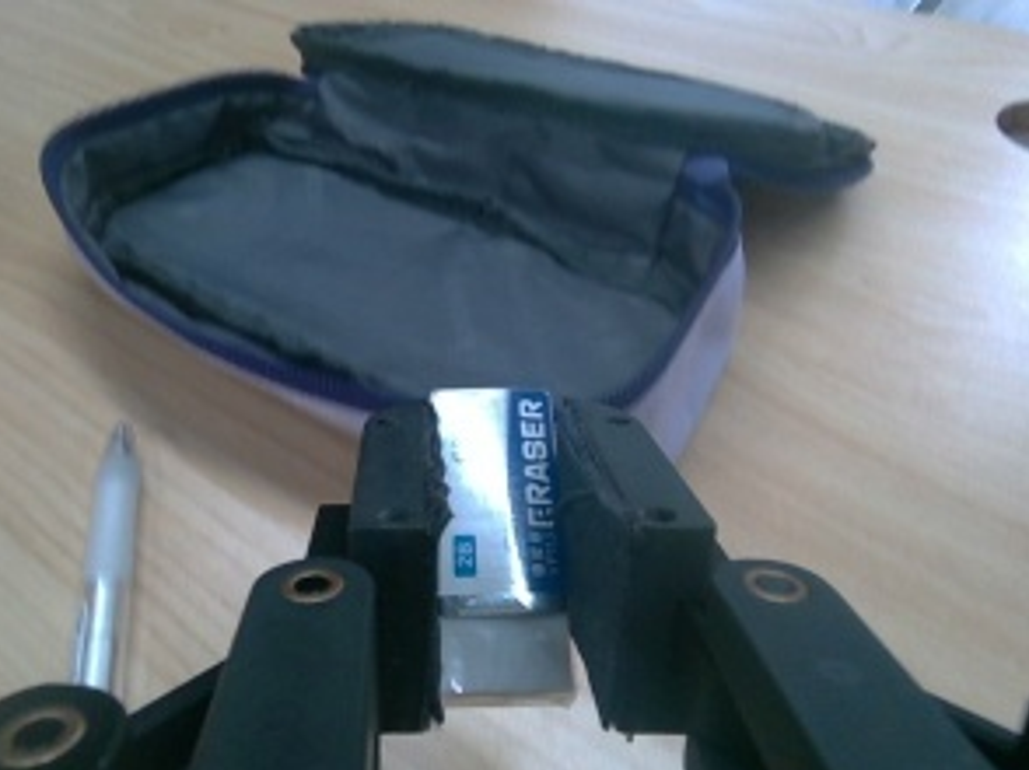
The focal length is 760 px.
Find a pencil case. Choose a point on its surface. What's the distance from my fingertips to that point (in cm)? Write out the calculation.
Where the fingertips would meet: pixel (492, 463), depth ≈ 11.2 cm
Pencil case: pixel (404, 222), depth ≈ 27.0 cm
Forward = object depth - fingertip depth = 27.0 - 11.2 = 15.8 cm
Right of the fingertips ≈ -1.9 cm
Down from the fingertips ≈ -7.6 cm
Straight-line distance = sqrt(forward^2 + right^2 + down^2) = sqrt(15.8^2 + (-1.9)^2 + (-7.6)^2) = 17.6 cm
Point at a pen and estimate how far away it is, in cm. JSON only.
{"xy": [117, 481], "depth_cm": 20.4}
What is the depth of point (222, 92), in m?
0.288
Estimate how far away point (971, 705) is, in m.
0.159
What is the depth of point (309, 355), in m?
0.220
